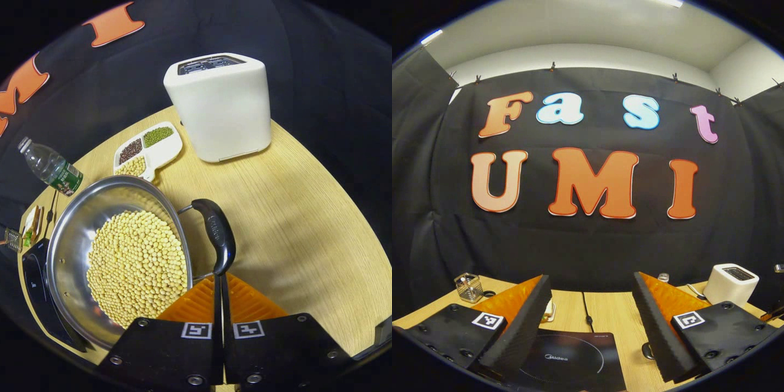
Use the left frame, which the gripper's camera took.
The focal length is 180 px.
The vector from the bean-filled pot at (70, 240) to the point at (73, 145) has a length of forty-five centimetres.
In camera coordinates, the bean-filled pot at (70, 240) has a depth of twenty-four centimetres.
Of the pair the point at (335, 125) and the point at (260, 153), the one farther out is the point at (335, 125).
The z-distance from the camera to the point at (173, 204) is twenty-four centimetres.
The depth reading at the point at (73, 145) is fifty centimetres.
